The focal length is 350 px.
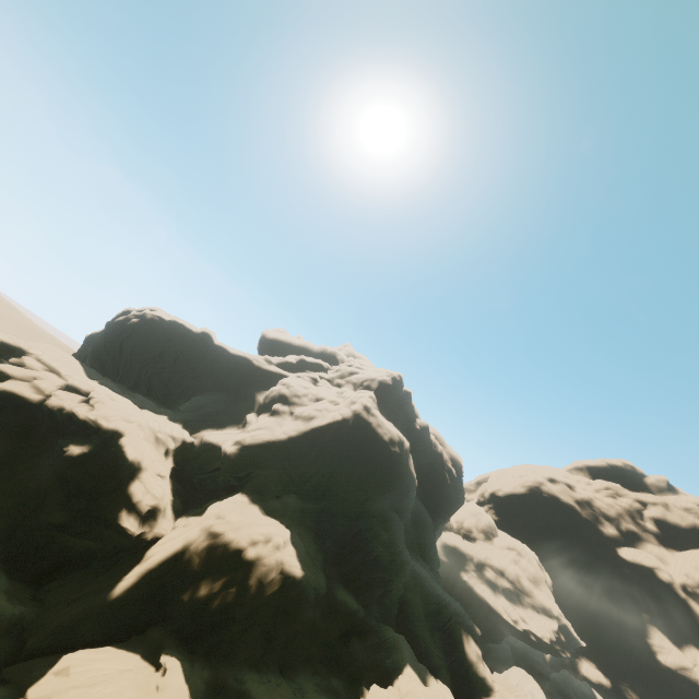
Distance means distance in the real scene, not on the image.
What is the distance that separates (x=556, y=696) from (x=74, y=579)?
85390mm

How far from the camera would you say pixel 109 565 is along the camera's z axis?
25.5 metres

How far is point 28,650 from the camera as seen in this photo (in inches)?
751

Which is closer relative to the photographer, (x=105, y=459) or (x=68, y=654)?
(x=68, y=654)

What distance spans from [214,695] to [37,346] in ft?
119

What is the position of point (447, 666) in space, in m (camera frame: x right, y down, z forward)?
(10.44, 33.87, 37.31)

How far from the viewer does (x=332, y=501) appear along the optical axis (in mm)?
38000

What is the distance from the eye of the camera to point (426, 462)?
62.8m

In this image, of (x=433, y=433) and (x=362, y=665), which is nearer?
(x=362, y=665)

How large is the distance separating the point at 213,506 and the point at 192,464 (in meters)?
6.82

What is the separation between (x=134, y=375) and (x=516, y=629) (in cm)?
7934

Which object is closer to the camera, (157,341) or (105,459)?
(105,459)

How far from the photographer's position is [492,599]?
70.1 metres

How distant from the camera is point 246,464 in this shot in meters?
34.5

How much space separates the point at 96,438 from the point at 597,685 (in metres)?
115

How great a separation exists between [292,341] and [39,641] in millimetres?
53980

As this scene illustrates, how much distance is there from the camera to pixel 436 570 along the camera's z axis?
2158 inches

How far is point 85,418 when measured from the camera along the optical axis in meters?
27.0

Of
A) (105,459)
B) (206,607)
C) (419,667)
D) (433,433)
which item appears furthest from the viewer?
(433,433)

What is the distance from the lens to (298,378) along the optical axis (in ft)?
169

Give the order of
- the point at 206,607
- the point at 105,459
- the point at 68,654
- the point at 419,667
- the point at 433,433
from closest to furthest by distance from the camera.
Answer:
1. the point at 68,654
2. the point at 206,607
3. the point at 105,459
4. the point at 419,667
5. the point at 433,433

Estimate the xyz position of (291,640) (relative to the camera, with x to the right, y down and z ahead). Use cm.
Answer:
(-431, 2148, 2580)

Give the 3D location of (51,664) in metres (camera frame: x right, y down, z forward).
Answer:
(-15.16, 16.04, 17.80)
